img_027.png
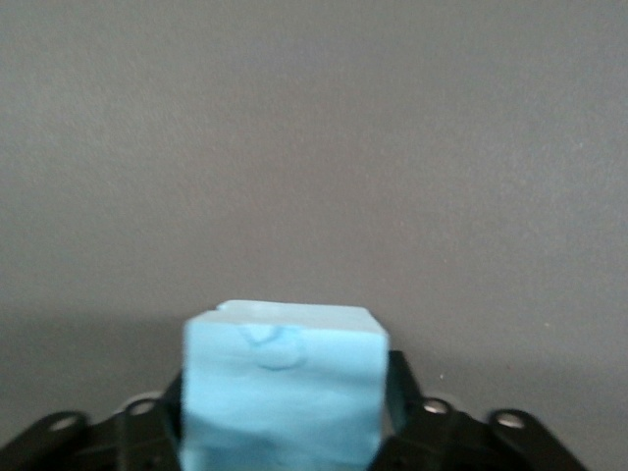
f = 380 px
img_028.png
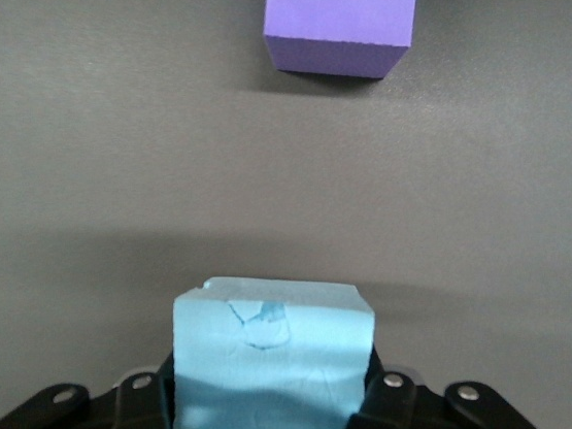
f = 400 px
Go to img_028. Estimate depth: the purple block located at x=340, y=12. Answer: 6.4in
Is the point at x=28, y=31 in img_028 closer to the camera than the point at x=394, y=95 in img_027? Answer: nope
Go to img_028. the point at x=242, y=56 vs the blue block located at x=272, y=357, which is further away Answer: the point at x=242, y=56
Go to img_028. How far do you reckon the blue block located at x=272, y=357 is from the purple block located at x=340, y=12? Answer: 5.3in
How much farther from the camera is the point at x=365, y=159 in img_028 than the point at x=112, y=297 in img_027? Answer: 2.2in
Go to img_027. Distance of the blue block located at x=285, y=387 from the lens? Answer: 4.7in
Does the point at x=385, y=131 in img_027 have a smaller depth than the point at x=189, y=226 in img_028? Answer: yep
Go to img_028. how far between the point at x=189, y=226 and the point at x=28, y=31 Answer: 5.7in
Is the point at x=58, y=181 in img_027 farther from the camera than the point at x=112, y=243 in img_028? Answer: nope
